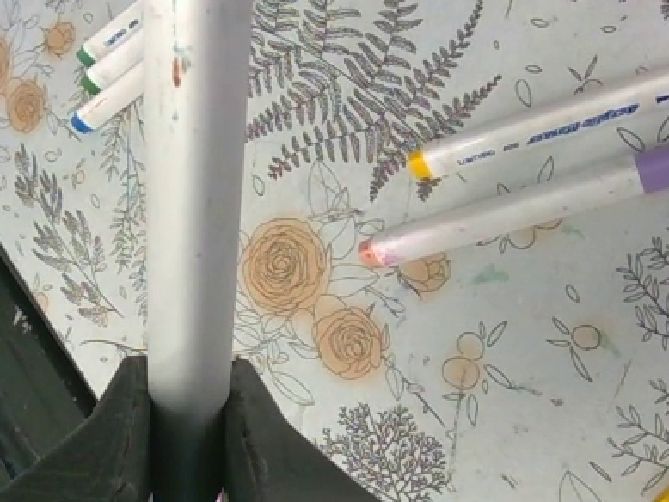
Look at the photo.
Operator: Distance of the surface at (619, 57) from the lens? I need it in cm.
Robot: Looks like 25.9 cm.
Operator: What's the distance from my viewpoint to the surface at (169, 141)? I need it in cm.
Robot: It's about 9.0 cm away.
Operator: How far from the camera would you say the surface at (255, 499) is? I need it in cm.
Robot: Its depth is about 7.8 cm.
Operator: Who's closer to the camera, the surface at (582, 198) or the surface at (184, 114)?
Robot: Going with the surface at (184, 114).
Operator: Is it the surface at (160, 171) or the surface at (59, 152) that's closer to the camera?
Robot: The surface at (160, 171) is closer.
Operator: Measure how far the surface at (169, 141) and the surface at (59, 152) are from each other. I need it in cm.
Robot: That's roughly 29.5 cm.
